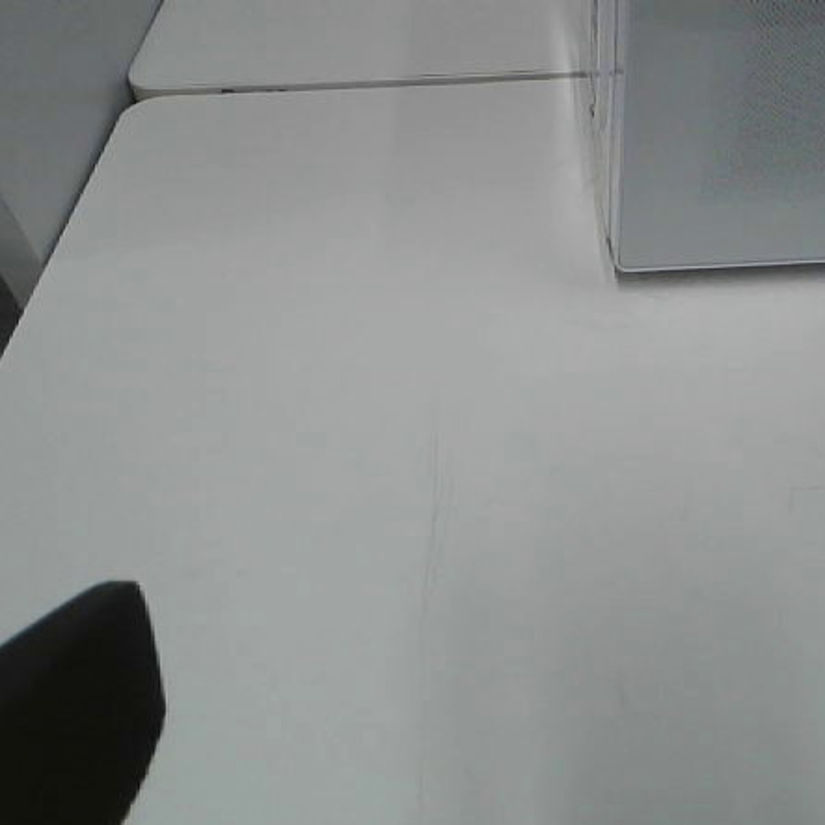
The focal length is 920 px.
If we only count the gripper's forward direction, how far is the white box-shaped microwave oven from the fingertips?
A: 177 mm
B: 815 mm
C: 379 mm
C
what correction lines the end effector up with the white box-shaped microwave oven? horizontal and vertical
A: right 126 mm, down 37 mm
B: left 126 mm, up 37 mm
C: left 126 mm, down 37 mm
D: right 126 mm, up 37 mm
D
